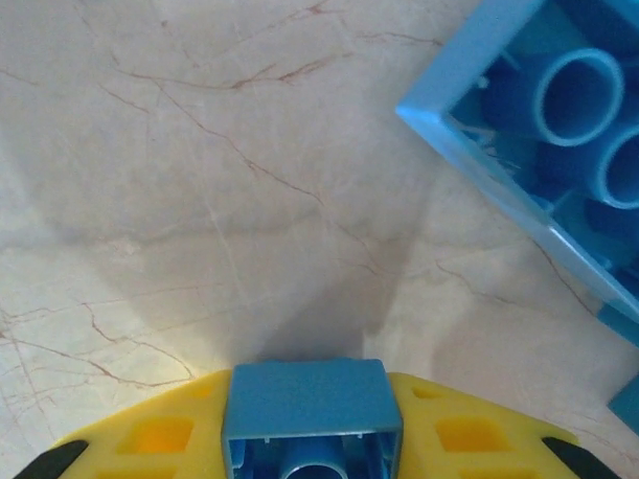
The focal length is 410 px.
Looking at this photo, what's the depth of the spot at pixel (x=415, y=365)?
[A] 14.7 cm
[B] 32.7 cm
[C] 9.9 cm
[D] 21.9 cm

C

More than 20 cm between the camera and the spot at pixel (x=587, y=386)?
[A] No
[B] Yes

A

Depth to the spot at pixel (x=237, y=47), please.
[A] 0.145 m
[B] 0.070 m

B

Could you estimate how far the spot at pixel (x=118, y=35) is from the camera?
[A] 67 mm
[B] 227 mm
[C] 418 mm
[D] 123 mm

A

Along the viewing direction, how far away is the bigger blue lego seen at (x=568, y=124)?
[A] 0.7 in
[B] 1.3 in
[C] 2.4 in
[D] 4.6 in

C

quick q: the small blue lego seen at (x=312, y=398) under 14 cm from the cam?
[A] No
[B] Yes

B

